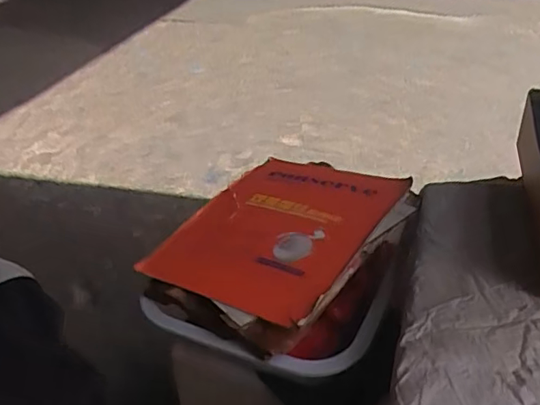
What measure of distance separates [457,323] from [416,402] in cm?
9.7

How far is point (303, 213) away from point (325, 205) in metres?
0.032

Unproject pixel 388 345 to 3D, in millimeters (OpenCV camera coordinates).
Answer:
(127, 153, 576)

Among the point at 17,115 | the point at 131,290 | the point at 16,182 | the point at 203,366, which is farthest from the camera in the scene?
the point at 17,115

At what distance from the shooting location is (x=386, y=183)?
29.91 inches

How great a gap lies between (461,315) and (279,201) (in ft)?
1.004

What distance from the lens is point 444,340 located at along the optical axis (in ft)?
1.587

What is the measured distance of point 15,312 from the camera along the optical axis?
10.81 inches

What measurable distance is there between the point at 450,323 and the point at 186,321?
0.294 m

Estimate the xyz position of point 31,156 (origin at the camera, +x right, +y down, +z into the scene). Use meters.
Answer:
(-0.892, -0.172, 1.989)

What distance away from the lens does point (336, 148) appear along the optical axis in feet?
6.427

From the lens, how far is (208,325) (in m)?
0.606

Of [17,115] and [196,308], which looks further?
[17,115]

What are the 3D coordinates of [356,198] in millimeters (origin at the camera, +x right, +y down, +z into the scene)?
(117, -6, 724)

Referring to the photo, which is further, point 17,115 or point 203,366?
point 17,115

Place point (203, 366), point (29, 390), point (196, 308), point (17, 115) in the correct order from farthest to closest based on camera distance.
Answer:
1. point (17, 115)
2. point (203, 366)
3. point (196, 308)
4. point (29, 390)

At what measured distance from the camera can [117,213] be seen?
1690 mm

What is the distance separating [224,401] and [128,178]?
1.214 meters

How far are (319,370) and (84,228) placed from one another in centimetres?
130.7

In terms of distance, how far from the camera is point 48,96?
2.275 m

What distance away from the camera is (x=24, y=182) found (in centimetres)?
183.0

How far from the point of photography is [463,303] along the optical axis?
52.1cm

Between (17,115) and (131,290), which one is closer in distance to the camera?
(131,290)
